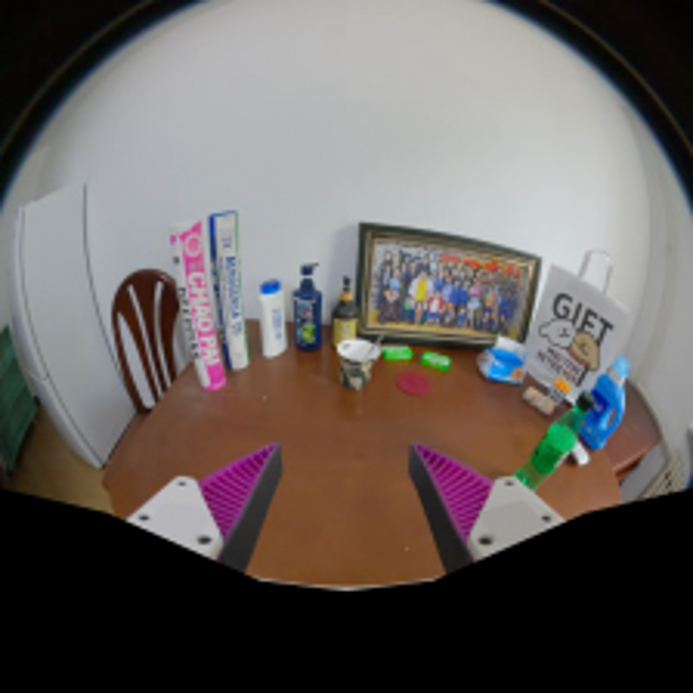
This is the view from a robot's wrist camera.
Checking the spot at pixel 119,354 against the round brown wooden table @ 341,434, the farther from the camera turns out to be the spot at pixel 119,354.
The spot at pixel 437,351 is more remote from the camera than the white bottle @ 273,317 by 13.8 cm.
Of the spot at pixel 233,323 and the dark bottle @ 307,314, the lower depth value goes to the spot at pixel 233,323.
